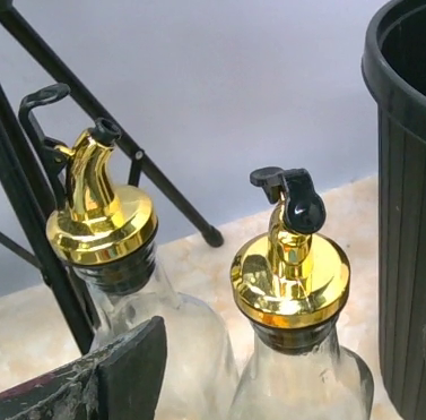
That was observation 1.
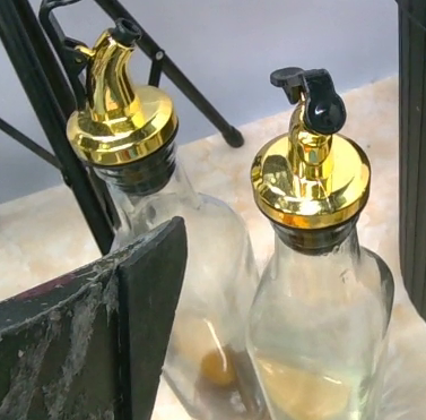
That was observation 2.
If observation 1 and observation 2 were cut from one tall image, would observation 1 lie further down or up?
up
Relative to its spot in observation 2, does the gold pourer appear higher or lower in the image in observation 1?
lower
